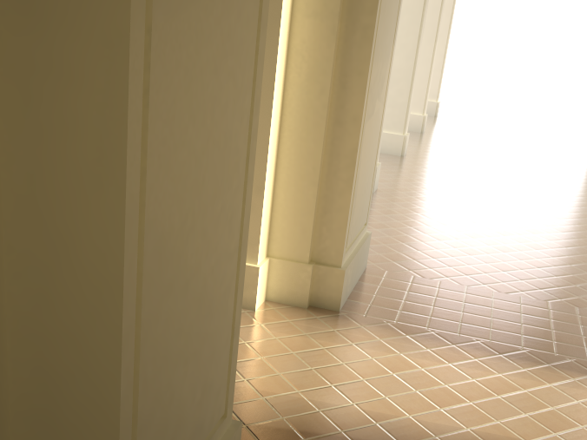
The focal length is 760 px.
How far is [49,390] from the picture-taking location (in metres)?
2.79

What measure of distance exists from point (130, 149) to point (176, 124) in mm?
365

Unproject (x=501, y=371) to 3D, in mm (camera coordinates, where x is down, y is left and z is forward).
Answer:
(1285, -1769, 6299)

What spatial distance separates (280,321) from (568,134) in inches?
729

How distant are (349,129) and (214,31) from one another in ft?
12.8

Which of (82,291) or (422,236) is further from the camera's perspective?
(422,236)

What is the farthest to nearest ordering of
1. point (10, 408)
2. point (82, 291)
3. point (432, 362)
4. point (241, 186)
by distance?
1. point (432, 362)
2. point (241, 186)
3. point (10, 408)
4. point (82, 291)

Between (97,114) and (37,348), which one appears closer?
(97,114)

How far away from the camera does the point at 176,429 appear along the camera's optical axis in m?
3.36

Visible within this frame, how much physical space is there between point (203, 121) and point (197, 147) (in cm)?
10

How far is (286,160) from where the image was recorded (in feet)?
22.8

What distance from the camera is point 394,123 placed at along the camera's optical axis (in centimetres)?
1576

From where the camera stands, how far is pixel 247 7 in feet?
11.1

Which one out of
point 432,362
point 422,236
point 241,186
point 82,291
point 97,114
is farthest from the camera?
point 422,236

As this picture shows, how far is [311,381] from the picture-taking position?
5.76m

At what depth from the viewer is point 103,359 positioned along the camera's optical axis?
2.69 metres

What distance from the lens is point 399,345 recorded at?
21.6 ft

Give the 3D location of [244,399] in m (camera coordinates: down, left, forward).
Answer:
(1.29, 0.36, 5.38)

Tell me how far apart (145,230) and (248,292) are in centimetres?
432

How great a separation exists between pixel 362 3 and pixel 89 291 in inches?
182

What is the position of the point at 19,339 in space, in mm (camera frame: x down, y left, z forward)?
(435, 992, 2767)

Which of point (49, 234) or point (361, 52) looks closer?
point (49, 234)

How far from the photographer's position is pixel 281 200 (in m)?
7.06
